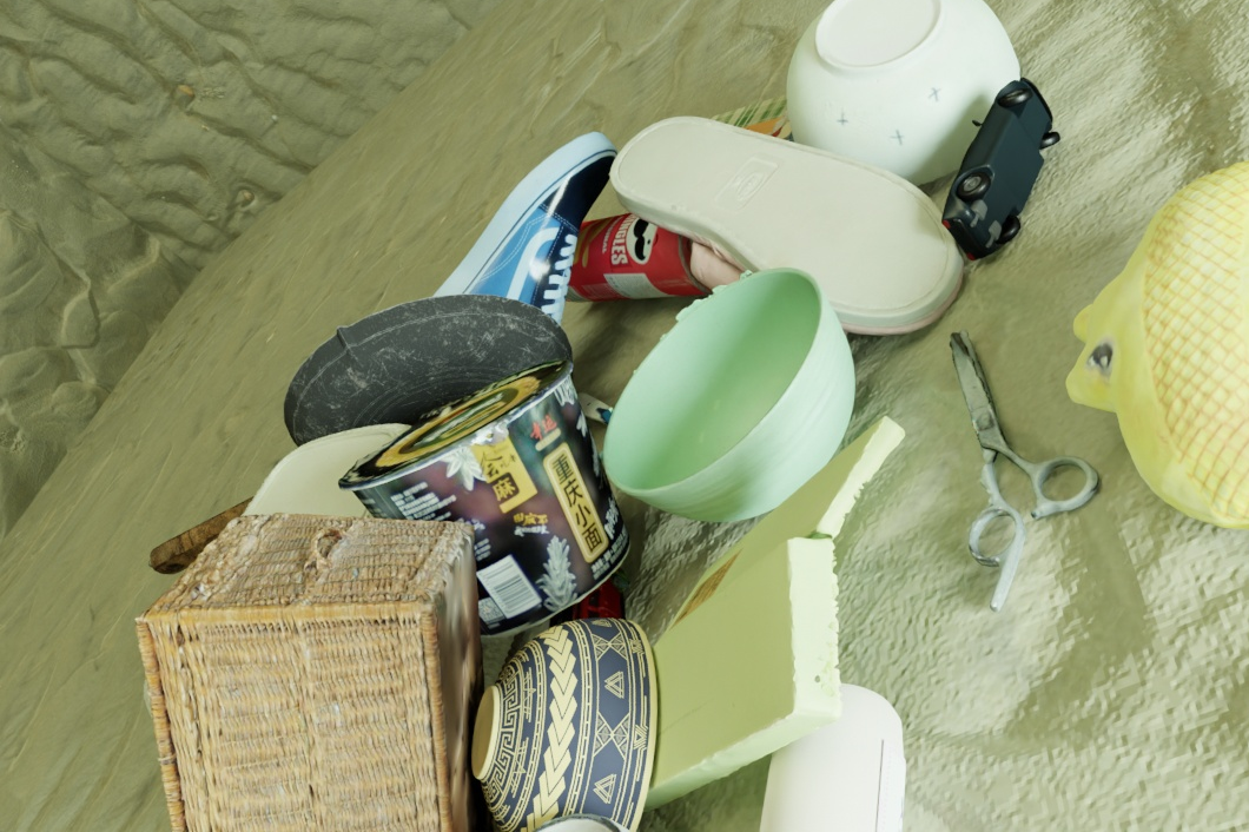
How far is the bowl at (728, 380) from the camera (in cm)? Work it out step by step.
Opposite edges: (746, 273), (744, 520)
True span across the view ≈ 13.3 cm
Span in pixels = √((746 − 744)² + (520 − 273)²) = 247 px
Focal length ≈ 1080 px
Distance from the camera = focal length × true span / span in pixels = 1080 × 13.3 / 247 = 58.2 cm
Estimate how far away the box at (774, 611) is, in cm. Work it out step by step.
Opposite edges: (891, 420), (650, 807)
True span across the view ≈ 19.4 cm
Span in pixels = √((891 − 650)² + (807 − 420)²) = 456 px
Distance from the camera = focal length × true span / span in pixels = 1080 × 19.4 / 456 = 45.9 cm
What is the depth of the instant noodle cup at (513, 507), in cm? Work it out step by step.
Opposite edges: (338, 483), (571, 376)
True span across the view ≈ 14.1 cm
Span in pixels = √((571 − 338)² + (483 − 376)²) = 256 px
Distance from the camera = focal length × true span / span in pixels = 1080 × 14.1 / 256 = 59.5 cm
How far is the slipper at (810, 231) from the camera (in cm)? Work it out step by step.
Opposite edges: (643, 128), (955, 300)
True span across the view ≈ 22.3 cm
Span in pixels = √((955 − 643)² + (300 − 128)²) = 356 px
Distance from the camera = focal length × true span / span in pixels = 1080 × 22.3 / 356 = 67.7 cm
